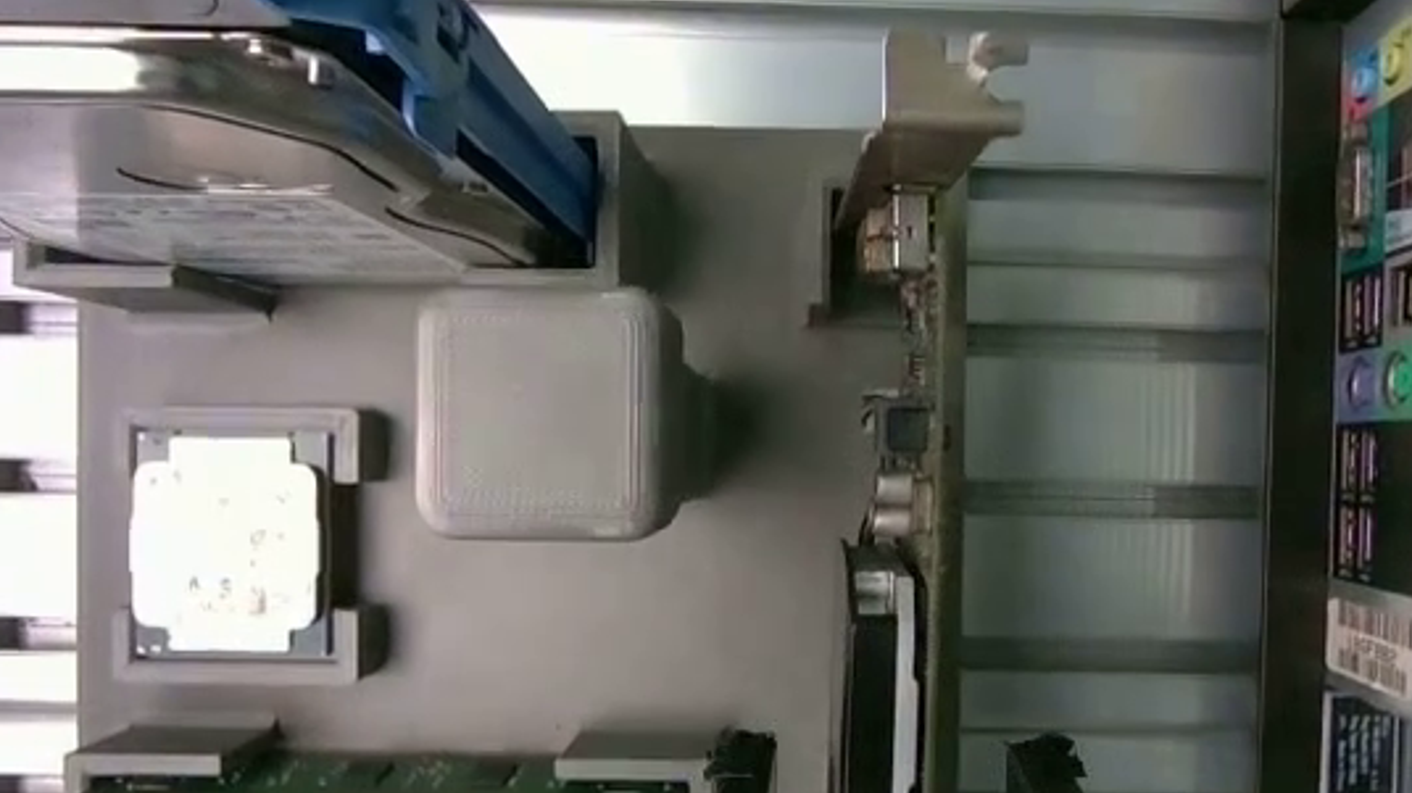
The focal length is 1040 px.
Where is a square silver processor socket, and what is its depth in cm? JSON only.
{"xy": [241, 536], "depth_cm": 23.9}
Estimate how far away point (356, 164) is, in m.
0.141
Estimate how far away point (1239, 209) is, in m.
0.262
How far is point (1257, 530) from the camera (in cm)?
26.2
